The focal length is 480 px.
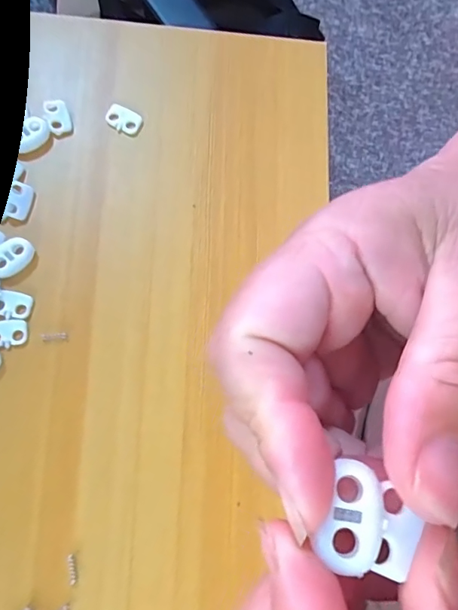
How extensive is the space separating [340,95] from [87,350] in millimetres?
866

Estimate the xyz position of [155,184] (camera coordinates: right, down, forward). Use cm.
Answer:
(-3.9, -6.3, 24.9)

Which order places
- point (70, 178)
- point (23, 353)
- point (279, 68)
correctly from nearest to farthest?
point (23, 353)
point (70, 178)
point (279, 68)

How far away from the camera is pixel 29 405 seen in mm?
218

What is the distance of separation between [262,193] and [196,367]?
0.330 feet

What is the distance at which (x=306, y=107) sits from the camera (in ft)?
0.881

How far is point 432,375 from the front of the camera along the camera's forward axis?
10.0 centimetres

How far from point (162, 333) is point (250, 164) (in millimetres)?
104

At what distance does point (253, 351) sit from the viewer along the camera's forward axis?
0.100 metres

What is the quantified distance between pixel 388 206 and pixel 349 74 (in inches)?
37.19

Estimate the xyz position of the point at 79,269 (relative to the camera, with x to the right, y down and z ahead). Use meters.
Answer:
(-0.074, -0.017, 0.234)

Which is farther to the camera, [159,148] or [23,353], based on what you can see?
[159,148]

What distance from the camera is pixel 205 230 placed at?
0.811 feet

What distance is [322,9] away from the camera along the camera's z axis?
3.224ft

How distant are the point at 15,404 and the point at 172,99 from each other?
0.178 meters

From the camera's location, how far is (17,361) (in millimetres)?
222

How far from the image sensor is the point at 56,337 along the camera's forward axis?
22.6cm

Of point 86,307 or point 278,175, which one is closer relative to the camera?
point 86,307

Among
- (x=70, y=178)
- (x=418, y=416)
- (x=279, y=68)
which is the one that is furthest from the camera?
(x=279, y=68)

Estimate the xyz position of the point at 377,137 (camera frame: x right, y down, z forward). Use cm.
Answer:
(28.3, -31.8, 90.3)

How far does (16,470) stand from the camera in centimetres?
20.9

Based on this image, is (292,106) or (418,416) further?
(292,106)
